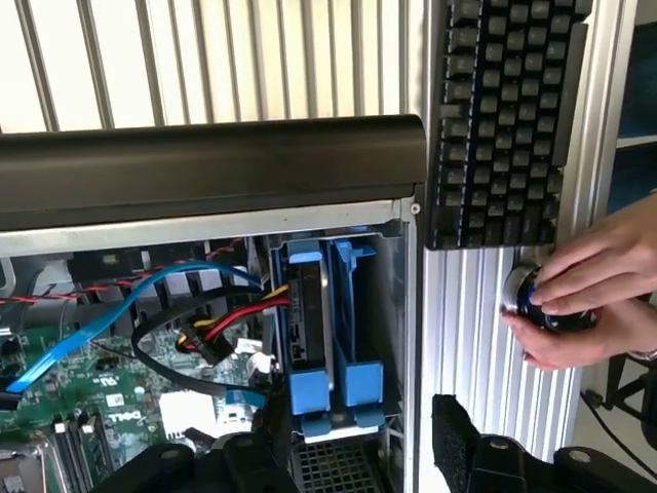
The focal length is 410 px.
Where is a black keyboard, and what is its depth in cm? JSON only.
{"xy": [511, 53], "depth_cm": 32.3}
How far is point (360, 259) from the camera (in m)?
0.26
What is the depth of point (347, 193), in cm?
18.5
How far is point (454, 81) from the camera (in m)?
0.32
